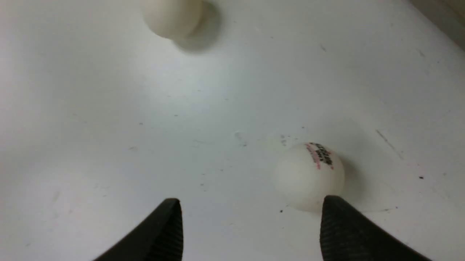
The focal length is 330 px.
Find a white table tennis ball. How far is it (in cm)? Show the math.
Position in the image: (309, 173)
Endpoints: (284, 197), (335, 153)
Apparent size = √((335 - 284)² + (197 - 153)²) = 67 px
Actual size ≈ 3.8 cm
Distance from the camera = focal length × actual size / apparent size = 330 × 3.8 / 67 = 18.7 cm
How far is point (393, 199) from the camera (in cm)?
20.0
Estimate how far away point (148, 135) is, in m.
0.244
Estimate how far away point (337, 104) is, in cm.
21.2
